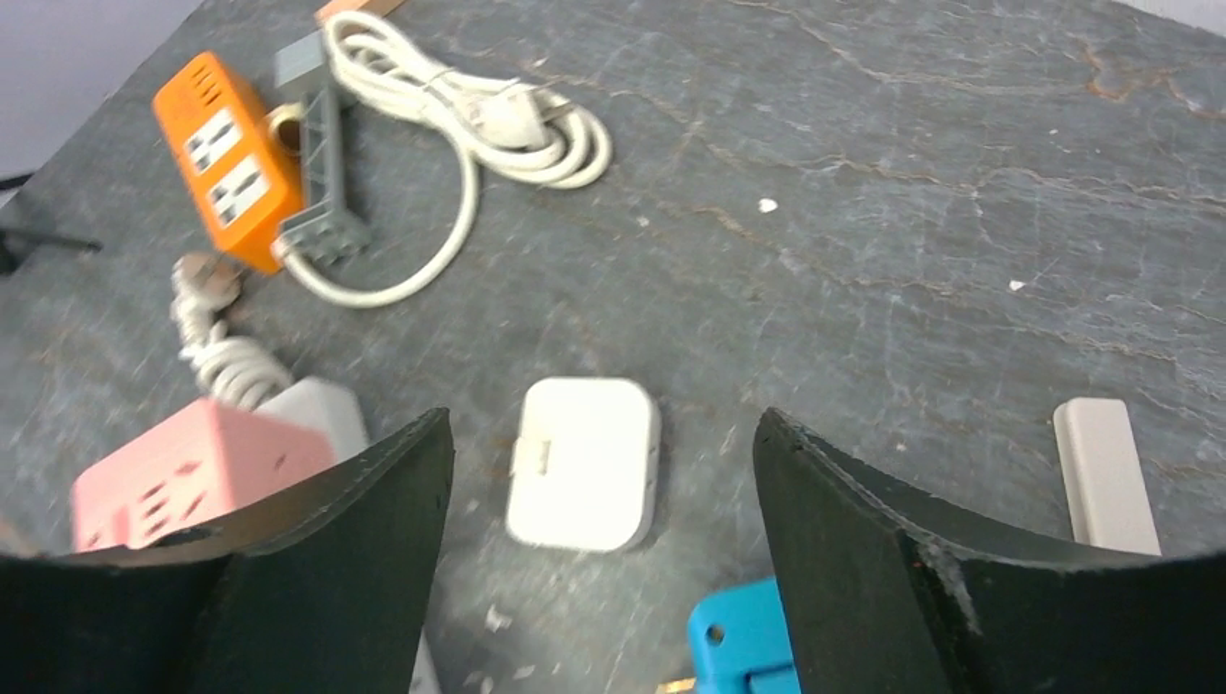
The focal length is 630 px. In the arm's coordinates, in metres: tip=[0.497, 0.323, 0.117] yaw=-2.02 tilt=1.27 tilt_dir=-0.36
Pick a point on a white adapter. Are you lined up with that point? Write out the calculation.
White adapter: at (580, 505)
Where the gripper would land if lowered vertically: (677, 485)
Gap right in the image: about -0.034 m
Gap up in the image: about -0.008 m
Image right, in the arm's axes = (cos(yaw), sin(yaw)) = (cos(-2.02), sin(-2.02)) = (-0.434, -0.901)
Image up, in the arm's axes = (-sin(yaw), cos(yaw)) = (0.901, -0.434)
Move = gap right * image right + gap up * image up = -0.034 * (-0.434, -0.901) + (-0.008) * (0.901, -0.434) = (0.008, 0.034) m
New position = tip + move = (0.497, 0.323) + (0.008, 0.034) = (0.505, 0.357) m
Distance to move = sqrt(0.008^2 + 0.034^2) = 0.035 m
Lined up (within 0.02 m)? 0.035 >= 0.02, so no
